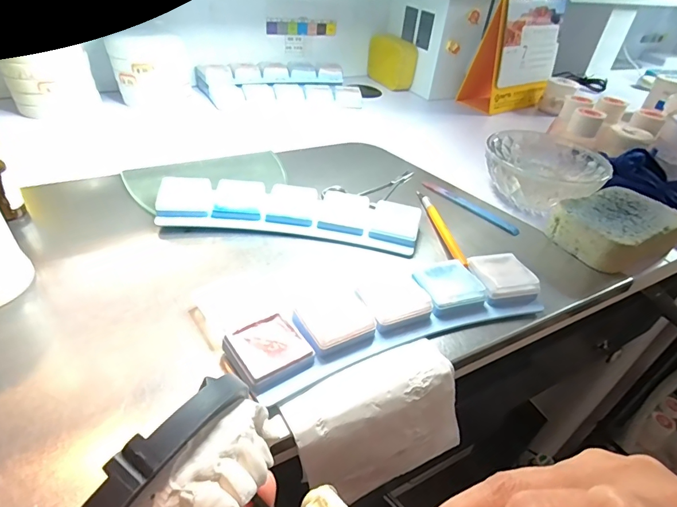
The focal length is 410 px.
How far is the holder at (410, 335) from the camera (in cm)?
28.0
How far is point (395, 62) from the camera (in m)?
0.698
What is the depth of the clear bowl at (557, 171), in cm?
44.4
